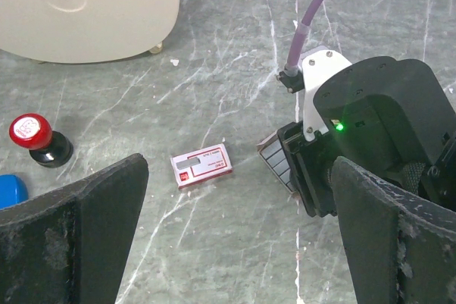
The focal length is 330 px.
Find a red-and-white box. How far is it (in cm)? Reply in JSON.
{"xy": [199, 165], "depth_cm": 39.7}
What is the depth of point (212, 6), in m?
0.520
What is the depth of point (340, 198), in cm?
13.6
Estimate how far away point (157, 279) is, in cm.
35.5
